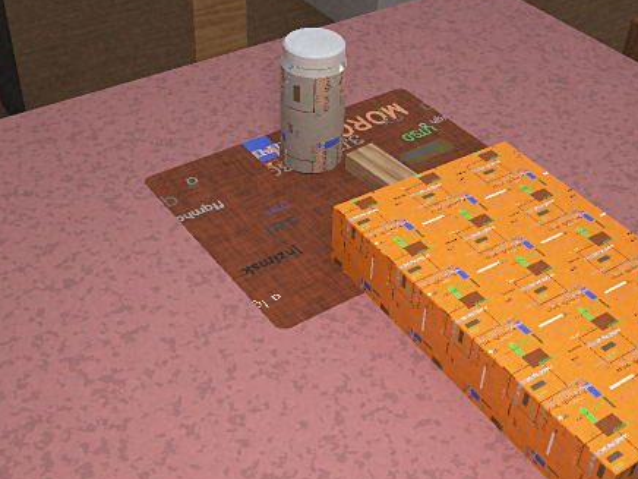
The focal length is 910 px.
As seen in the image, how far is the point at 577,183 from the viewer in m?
0.86

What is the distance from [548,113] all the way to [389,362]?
1.329 ft

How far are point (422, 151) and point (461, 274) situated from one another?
0.818 feet

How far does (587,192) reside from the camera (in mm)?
855

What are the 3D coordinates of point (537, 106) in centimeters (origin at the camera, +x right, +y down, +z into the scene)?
(23.5, -14.3, 97.2)

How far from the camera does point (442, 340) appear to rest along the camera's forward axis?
66.1cm

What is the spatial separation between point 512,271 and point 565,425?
5.64 inches

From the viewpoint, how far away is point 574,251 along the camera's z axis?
2.299 feet

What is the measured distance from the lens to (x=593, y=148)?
912 mm

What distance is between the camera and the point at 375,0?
9.247ft

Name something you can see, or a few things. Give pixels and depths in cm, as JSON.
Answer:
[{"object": "jar", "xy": [312, 100], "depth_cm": 80.3}, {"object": "block", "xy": [376, 167], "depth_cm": 84.4}, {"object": "box", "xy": [561, 324], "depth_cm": 63.9}]

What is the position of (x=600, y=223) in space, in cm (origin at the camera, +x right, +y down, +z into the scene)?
(22.7, -1.3, 72.8)

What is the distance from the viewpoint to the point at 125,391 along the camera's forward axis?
655 millimetres

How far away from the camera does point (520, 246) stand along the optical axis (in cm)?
70.3

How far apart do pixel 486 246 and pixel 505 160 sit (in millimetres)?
122
